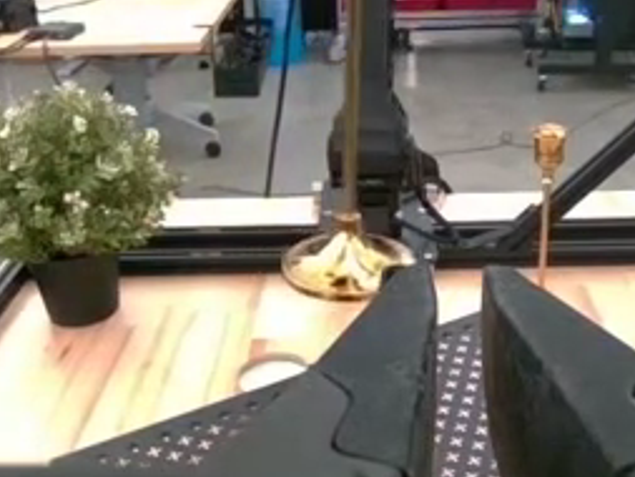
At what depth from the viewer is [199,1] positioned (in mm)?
2656

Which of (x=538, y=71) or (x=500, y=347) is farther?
(x=538, y=71)

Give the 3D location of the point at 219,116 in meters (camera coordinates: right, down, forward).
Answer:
(-0.445, -0.567, 3.787)

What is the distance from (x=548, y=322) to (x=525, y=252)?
0.786 meters

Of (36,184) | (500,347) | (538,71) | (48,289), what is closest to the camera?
(500,347)

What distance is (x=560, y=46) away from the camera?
14.493ft

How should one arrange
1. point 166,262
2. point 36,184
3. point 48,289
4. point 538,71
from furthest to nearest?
1. point 538,71
2. point 166,262
3. point 48,289
4. point 36,184

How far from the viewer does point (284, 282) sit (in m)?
0.836

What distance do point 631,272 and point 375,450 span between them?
821 millimetres

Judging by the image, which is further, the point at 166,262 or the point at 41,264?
the point at 166,262

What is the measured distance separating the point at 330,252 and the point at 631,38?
400.3cm

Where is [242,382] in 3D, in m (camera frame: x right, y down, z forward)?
(-0.060, 0.118, 0.692)

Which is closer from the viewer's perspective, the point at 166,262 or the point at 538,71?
the point at 166,262

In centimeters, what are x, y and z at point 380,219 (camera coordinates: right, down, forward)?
(6.5, -2.0, 82.1)

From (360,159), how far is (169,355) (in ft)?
0.820

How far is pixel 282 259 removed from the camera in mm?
860

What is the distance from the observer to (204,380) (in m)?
0.698

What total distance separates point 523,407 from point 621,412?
0.062 feet

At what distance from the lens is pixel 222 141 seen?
350.5 centimetres

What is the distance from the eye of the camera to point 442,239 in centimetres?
84.8

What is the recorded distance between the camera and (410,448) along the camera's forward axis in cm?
6.5

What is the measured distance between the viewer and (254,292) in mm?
818

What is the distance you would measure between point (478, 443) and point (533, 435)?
35.7cm
